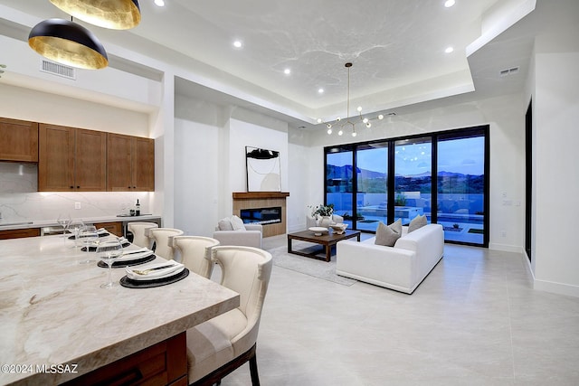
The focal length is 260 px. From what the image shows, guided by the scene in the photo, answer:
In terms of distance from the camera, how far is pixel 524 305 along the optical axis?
2.84m

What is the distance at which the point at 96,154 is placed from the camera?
4.03 metres

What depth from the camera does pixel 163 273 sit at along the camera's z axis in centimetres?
131

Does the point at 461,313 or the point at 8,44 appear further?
the point at 8,44

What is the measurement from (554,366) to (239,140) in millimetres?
5914

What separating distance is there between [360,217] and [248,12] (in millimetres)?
5988

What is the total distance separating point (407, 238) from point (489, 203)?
352cm

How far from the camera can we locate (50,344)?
756 mm

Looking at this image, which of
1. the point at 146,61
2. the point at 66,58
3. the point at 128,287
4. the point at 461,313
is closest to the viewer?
the point at 128,287

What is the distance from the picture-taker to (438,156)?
6250 millimetres

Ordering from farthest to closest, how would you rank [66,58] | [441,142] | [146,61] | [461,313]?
[441,142]
[146,61]
[461,313]
[66,58]

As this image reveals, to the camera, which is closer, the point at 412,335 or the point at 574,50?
the point at 412,335

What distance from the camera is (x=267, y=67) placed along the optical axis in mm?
5246

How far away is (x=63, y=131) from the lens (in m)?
3.73

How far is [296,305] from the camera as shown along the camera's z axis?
2900mm

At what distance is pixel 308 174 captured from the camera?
878 cm

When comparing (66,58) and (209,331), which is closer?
(209,331)

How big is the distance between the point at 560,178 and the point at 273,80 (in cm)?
520

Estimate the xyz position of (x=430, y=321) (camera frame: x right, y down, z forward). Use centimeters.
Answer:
(139, 127, 253)

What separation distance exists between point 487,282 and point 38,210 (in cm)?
650

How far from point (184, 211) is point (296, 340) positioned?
4031mm

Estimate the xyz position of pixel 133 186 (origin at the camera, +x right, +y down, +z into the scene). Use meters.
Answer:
(-2.69, -0.11, 4.42)

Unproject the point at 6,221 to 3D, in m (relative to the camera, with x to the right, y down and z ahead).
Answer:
(-3.89, 0.40, 3.53)
